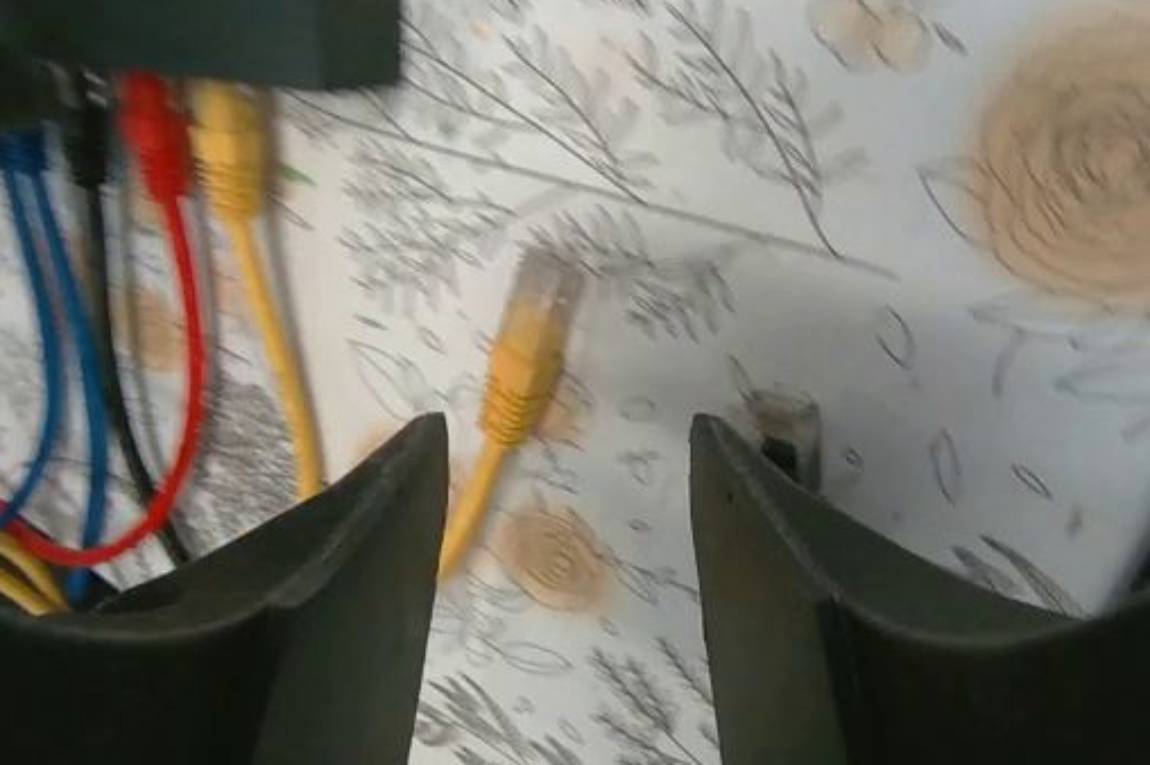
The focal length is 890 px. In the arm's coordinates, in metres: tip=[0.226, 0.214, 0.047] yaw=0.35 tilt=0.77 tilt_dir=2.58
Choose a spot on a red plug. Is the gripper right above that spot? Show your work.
Red plug: at (155, 130)
Going straight down, the gripper lands at: (662, 373)
Error right in the picture ≈ -0.132 m
Error up in the picture ≈ 0.044 m
Picture right, in the arm's axes = (cos(yaw), sin(yaw)) = (cos(0.35), sin(0.35)) = (0.939, 0.343)
Picture up, in the arm's axes = (-sin(yaw), cos(yaw)) = (-0.343, 0.939)
Move = error right * picture right + error up * picture up = -0.132 * (0.939, 0.343) + 0.044 * (-0.343, 0.939) = (-0.139, -0.004) m
Target = tip + move = (0.226, 0.214) + (-0.139, -0.004) = (0.087, 0.210) m
Length of the move = sqrt((-0.139)^2 + (-0.004)^2) = 0.139 m
Lined up (within 0.02 m)? 0.139 >= 0.02, so no
